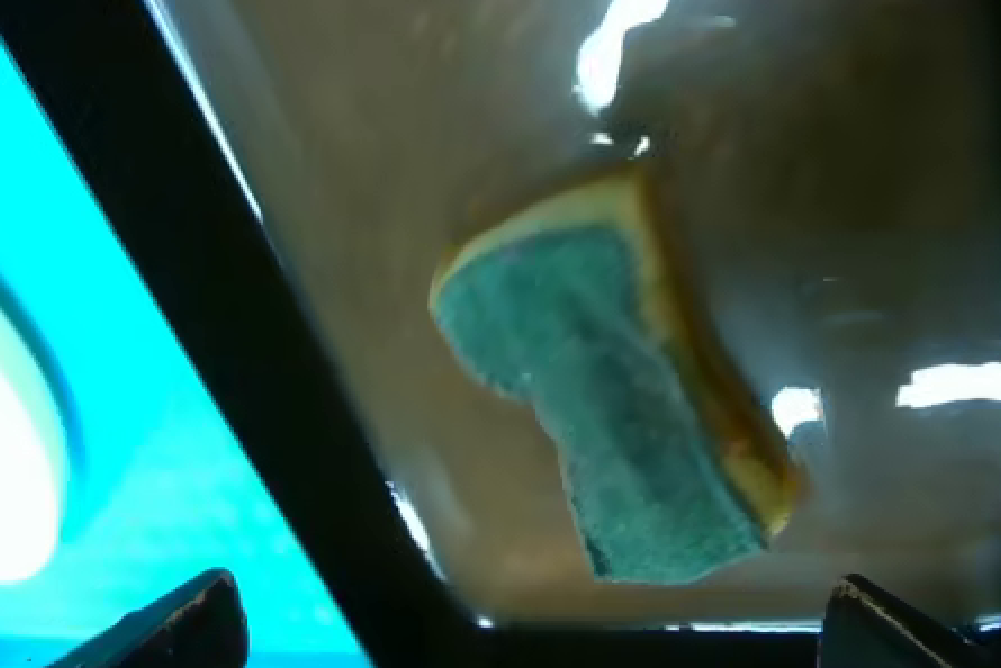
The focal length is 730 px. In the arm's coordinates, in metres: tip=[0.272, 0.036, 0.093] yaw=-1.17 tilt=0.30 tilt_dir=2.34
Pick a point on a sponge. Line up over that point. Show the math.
Sponge: at (563, 311)
Where the gripper would land: (640, 301)
Error right in the image ≈ -0.018 m
Error up in the image ≈ -0.005 m
Image right, in the arm's axes = (cos(yaw), sin(yaw)) = (cos(-1.17), sin(-1.17)) = (0.390, -0.921)
Image up, in the arm's axes = (-sin(yaw), cos(yaw)) = (0.921, 0.390)
Move = error right × image right + error up × image up = -0.018 × (0.390, -0.921) + (-0.005) × (0.921, 0.390) = (-0.012, 0.015) m
Target = tip + move = (0.272, 0.036) + (-0.012, 0.015) = (0.260, 0.051) m
Distance to move = √((-0.012)² + 0.015²) = 0.019 m
Lined up before the move (within 0.02 m)? 0.019 < 0.02, so yes
